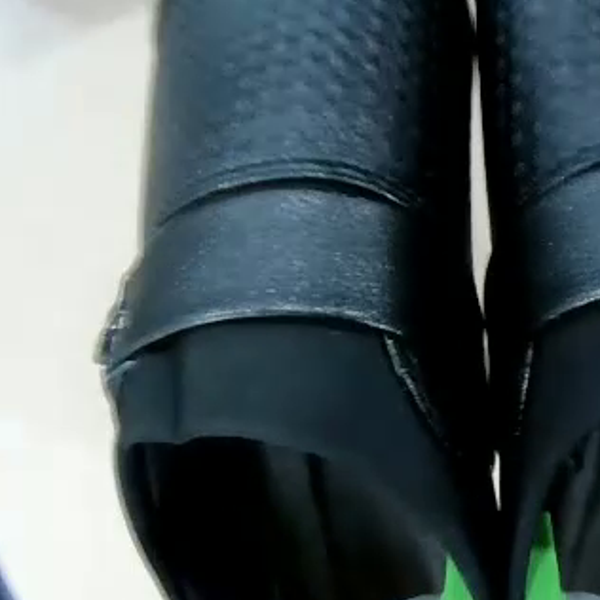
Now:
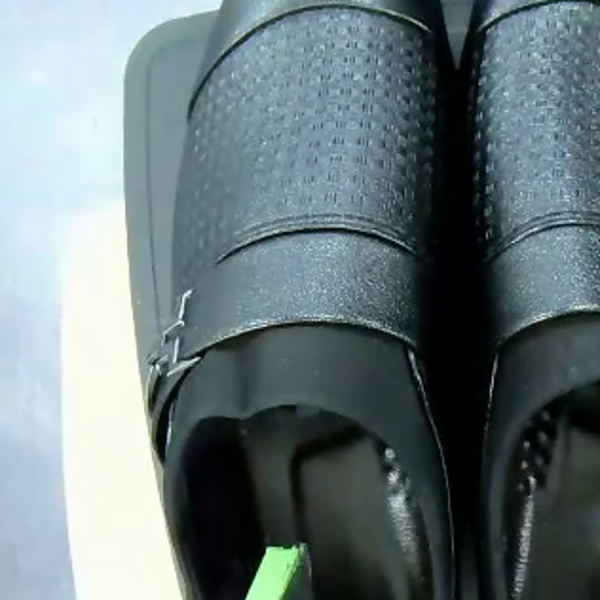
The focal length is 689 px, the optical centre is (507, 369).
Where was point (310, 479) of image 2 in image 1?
moved
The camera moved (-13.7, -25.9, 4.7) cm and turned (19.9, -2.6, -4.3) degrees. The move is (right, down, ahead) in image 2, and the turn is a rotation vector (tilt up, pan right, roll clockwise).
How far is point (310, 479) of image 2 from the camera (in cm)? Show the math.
Match in image 1: it moved, so can't triangulate
Depth ≈ 13.7 cm
